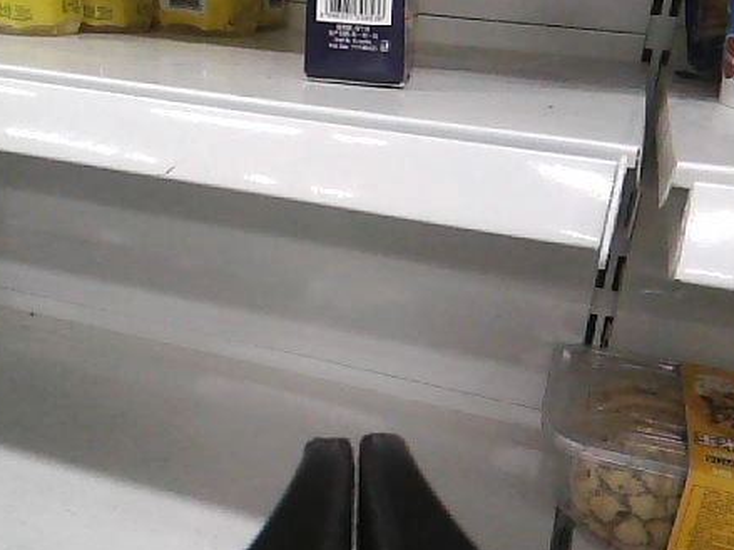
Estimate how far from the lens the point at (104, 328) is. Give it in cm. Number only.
79.5
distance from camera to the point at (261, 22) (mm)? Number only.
571
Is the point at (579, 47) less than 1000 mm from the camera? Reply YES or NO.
YES.
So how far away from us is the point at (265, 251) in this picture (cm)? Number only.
71.4
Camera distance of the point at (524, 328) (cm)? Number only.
65.6
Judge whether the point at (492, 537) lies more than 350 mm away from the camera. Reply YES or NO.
YES.
